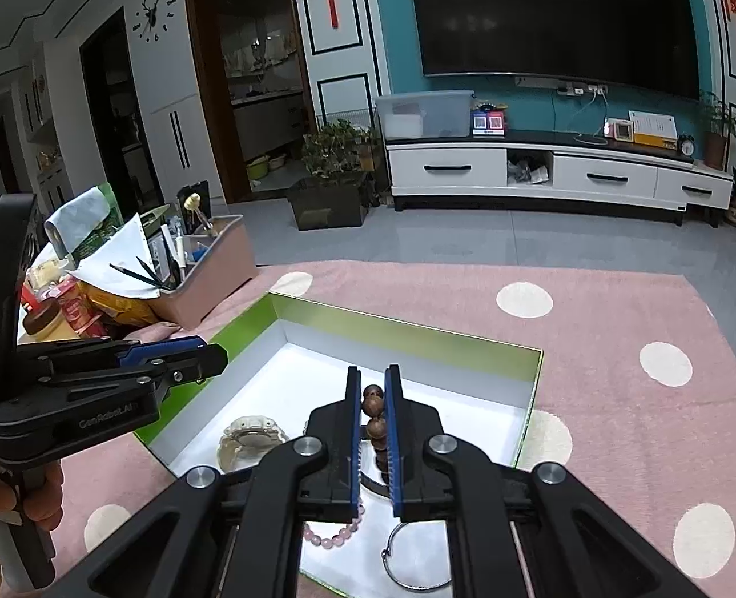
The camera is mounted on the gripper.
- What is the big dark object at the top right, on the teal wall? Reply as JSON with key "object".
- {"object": "television"}
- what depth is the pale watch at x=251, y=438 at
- about 26.9 centimetres
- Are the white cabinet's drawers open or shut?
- Shut
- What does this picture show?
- Black grippers are over an open box of jewelry on a pink spotted tablecloth, with a TV and a white cabinet across the room.
